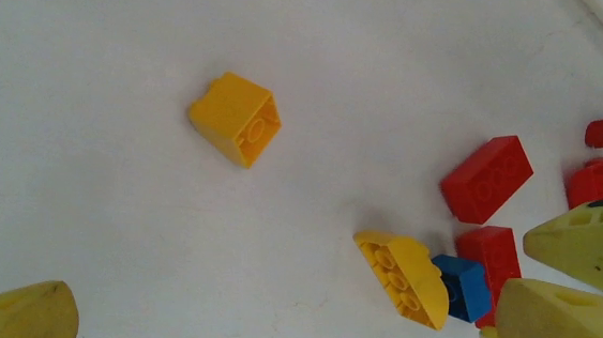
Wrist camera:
Q: Sweeping your eyes across the image from left to right, which do you reach first, the long lego at (493, 173) or the yellow lego at (236, 114)?
A: the yellow lego
Q: To keep the yellow lego at (236, 114) from colliding with the long lego at (493, 173), which sideways direction in the image should it not be moved, left or right?
A: right
